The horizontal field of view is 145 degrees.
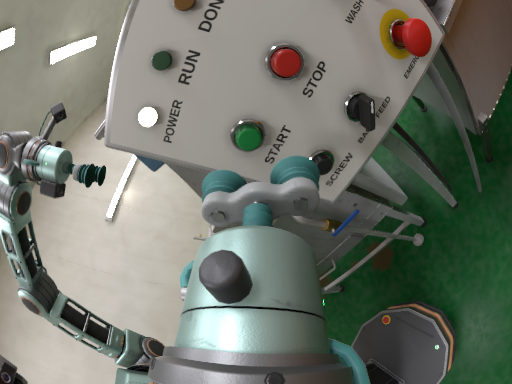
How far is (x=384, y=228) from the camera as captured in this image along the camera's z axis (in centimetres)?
109.6

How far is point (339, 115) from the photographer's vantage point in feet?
0.639

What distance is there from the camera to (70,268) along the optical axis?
1554 mm

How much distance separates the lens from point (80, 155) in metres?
2.518

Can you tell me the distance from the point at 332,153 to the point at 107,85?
5.397 m

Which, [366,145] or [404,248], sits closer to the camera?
[366,145]

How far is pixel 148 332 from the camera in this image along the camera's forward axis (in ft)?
5.308

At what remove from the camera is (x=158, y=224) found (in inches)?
101.09

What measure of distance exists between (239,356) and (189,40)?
19.2 cm

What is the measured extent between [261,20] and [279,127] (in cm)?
10.6

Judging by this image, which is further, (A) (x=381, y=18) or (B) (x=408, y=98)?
(B) (x=408, y=98)

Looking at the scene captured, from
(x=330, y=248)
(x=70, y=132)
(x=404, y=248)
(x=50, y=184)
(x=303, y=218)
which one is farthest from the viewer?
(x=70, y=132)

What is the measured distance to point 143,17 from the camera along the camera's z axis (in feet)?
0.337

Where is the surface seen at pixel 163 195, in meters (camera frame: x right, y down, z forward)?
(-1.432, 0.054, 2.910)

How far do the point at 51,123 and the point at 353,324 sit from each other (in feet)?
5.469

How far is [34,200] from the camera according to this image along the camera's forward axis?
65.00 inches

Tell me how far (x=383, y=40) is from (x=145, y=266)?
2.695 meters

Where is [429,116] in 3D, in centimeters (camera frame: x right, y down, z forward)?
(108.7, -47.3, 87.4)

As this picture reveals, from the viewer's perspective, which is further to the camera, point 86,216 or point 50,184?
point 86,216

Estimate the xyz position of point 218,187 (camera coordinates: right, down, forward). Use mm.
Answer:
(-22, -3, 119)

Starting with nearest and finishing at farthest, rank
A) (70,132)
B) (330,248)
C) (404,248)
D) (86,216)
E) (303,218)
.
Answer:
1. (303,218)
2. (330,248)
3. (404,248)
4. (86,216)
5. (70,132)

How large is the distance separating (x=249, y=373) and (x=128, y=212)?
3.013 metres

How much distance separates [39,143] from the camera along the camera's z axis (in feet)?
0.541
